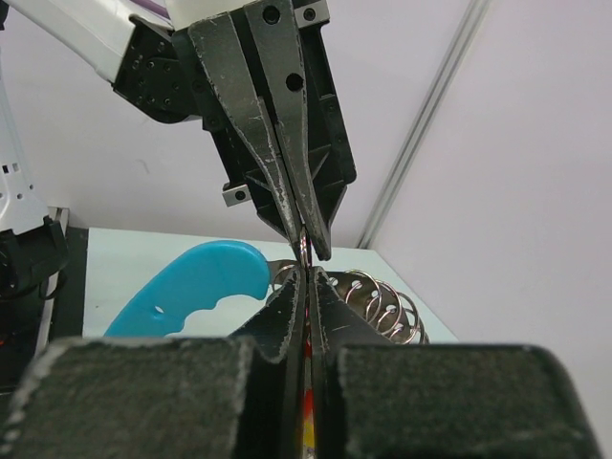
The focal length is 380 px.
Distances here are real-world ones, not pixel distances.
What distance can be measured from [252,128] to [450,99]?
856mm

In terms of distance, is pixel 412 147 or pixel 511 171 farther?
pixel 412 147

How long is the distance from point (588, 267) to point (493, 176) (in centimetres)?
25.1

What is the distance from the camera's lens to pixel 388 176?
1.013 m

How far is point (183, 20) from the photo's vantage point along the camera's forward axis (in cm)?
17.0

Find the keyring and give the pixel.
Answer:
(304,251)

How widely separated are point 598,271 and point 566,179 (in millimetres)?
167

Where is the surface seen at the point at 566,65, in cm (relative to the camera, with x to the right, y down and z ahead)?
(46.7, -30.3, 67.3)

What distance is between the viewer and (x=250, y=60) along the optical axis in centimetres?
16.9

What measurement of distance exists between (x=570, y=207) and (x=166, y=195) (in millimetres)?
768

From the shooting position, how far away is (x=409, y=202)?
3.199ft

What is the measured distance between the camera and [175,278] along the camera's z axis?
17.5 centimetres

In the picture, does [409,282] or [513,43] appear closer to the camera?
[513,43]

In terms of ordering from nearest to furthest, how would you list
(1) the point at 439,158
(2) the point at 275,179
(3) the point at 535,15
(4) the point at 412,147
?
(2) the point at 275,179
(3) the point at 535,15
(1) the point at 439,158
(4) the point at 412,147

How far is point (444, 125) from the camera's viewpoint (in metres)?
0.902

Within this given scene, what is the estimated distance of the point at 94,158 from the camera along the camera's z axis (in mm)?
684

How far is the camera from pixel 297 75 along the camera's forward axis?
165 mm

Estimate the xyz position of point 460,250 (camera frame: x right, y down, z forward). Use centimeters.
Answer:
(33.5, 4.0, 83.2)
